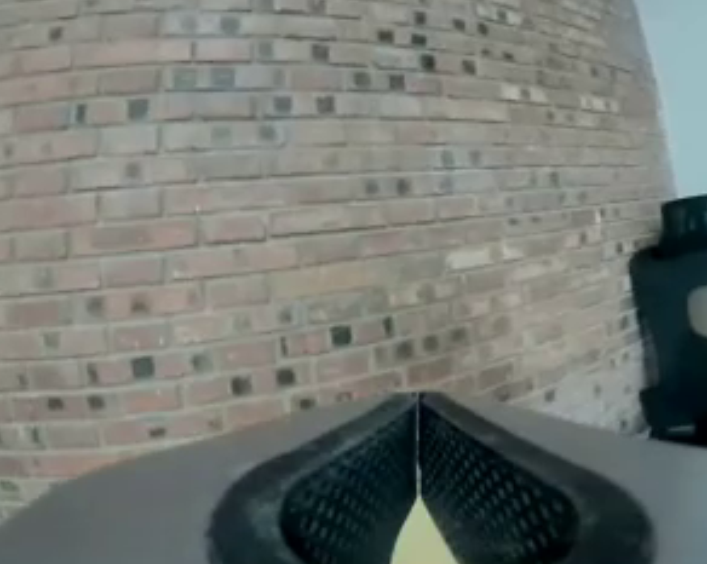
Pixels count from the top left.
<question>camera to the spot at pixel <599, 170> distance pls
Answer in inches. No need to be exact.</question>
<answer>Around 36 inches.</answer>
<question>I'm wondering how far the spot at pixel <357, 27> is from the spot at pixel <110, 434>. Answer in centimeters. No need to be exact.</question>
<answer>Somewhere around 99 centimeters.</answer>
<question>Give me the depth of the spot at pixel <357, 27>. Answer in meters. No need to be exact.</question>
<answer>The depth is 0.69 meters.</answer>
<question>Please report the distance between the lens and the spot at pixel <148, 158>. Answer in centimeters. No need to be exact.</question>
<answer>63 centimeters or so.</answer>
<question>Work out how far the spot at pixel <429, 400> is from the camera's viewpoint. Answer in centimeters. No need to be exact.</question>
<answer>11 centimeters, roughly.</answer>
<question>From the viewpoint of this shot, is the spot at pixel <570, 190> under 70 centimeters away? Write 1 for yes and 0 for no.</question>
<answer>0</answer>
